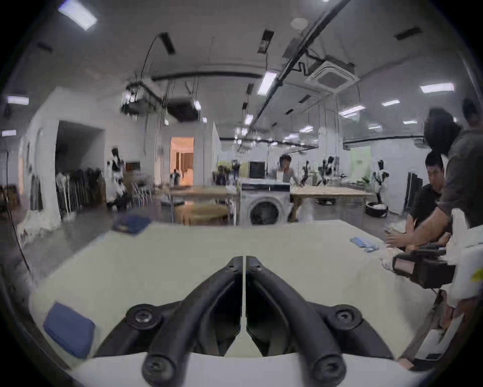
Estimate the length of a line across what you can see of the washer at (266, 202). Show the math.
Actual size ≈ 59.2 cm
Edge pixels: (240, 201), (290, 203)
Size in the image = √((290 − 240)² + (203 − 201)²) = 50 px
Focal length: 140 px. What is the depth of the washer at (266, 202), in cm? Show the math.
Distance = focal length × actual size ÷ size in the image = 140 × 59.2 ÷ 50 = 165.8 cm
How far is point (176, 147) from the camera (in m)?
5.927
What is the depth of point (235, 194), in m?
1.571
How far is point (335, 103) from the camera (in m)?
5.327
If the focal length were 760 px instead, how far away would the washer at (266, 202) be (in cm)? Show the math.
Distance = focal length × actual size ÷ size in the image = 760 × 59.2 ÷ 50 = 899.8 cm
